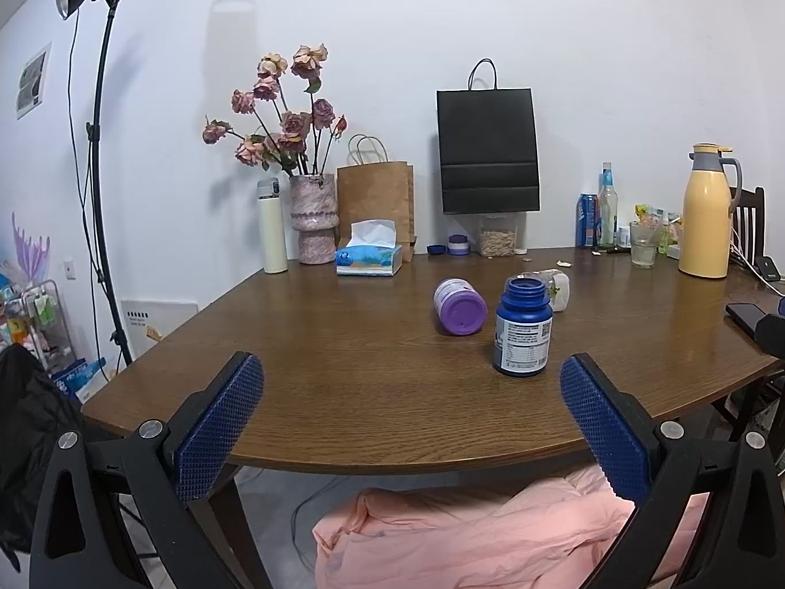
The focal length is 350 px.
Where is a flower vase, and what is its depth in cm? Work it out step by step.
Pixel: (313, 209)
Edge pixels: (291, 220), (337, 218)
Size in pixels = sqrt((337 - 291)^2 + (220 - 218)^2) = 46 px
Physical size ≈ 12.6 cm
Depth = focal length * physical size / size in pixels = 350 * 12.6 / 46 = 95.9 cm
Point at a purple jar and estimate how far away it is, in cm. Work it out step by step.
Pixel: (459, 304)
Edge pixels: (438, 316), (480, 296)
Size in pixels = sqrt((480 - 438)^2 + (316 - 296)^2) = 47 px
Physical size ≈ 6.1 cm
Depth = focal length * physical size / size in pixels = 350 * 6.1 / 47 = 45.4 cm
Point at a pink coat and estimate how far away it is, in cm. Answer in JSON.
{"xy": [452, 547], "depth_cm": 21.2}
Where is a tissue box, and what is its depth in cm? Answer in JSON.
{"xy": [360, 258], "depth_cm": 78.5}
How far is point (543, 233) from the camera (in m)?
1.029
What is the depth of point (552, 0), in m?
0.867
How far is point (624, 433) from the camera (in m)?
0.066
